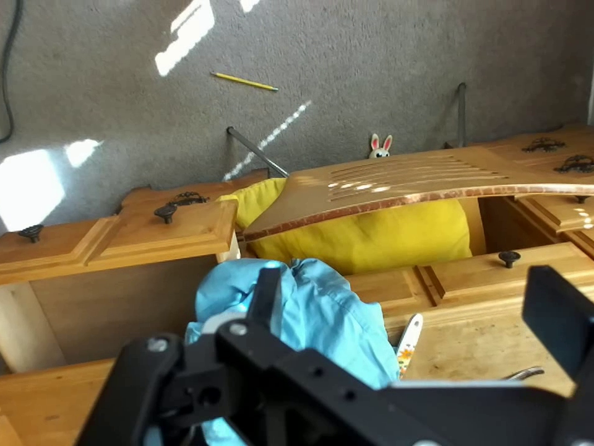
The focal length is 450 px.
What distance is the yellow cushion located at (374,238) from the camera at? 77.4 cm.
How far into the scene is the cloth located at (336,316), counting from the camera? 54.9 cm.
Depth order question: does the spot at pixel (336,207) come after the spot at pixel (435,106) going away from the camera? Nope.
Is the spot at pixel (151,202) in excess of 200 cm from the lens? Nope.
